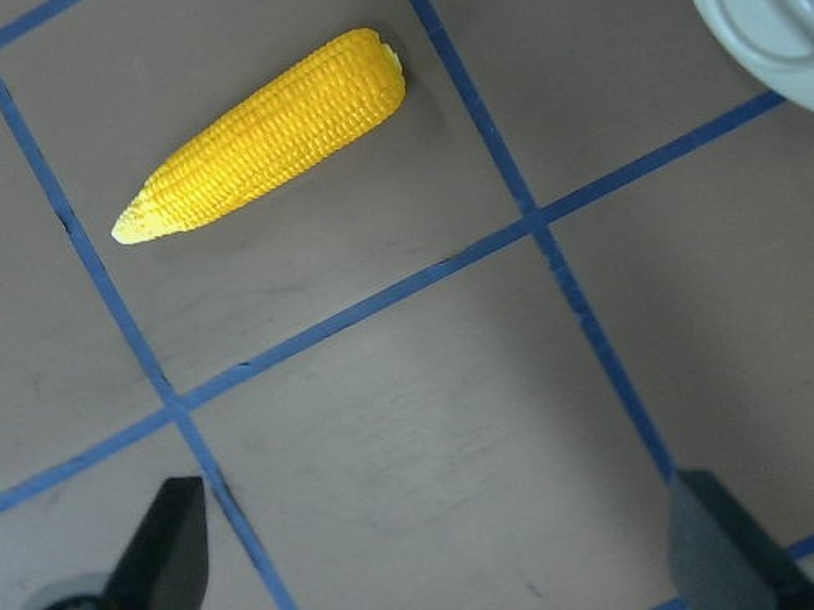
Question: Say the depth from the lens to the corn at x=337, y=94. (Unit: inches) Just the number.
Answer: 15.1

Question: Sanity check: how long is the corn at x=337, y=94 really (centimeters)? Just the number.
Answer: 18.3

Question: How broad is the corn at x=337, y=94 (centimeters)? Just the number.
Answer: 4.7

